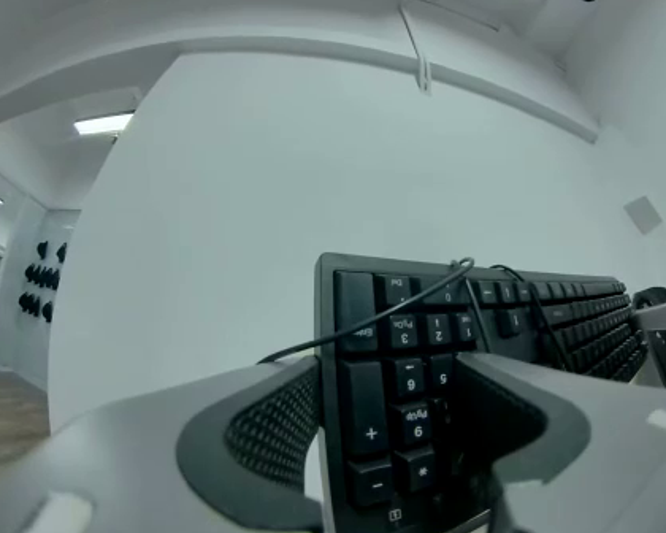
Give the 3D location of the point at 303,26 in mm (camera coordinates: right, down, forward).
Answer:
(-190, -1016, 760)

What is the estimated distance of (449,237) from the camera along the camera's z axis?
1.831 feet

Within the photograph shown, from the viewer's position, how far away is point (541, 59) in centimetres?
100.6

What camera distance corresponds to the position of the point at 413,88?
0.74m

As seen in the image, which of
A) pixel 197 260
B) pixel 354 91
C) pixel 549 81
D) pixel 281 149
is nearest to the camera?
pixel 197 260

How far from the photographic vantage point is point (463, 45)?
850mm

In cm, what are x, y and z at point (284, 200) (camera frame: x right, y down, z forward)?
(-11.8, -15.4, 56.3)

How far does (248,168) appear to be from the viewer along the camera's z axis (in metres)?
0.58

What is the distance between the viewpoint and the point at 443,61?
0.75 meters

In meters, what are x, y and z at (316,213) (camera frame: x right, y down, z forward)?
(-0.041, -0.123, 0.558)

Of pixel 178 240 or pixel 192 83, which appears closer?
pixel 178 240

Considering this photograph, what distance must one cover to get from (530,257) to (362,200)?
53.0cm

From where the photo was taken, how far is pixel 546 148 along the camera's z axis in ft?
2.36

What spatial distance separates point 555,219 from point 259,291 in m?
0.96

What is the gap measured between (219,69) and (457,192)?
95.3 cm

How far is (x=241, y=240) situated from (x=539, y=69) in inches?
82.93

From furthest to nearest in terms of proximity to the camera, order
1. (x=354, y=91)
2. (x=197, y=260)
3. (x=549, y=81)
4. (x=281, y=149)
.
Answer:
(x=549, y=81), (x=354, y=91), (x=281, y=149), (x=197, y=260)

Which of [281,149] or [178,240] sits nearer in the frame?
[178,240]

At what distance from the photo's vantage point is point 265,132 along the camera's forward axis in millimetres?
621

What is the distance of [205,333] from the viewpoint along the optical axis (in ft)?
1.56

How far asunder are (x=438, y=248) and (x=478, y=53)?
1.25m

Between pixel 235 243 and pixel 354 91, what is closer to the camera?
pixel 235 243

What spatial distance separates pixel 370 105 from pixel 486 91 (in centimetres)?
63.2
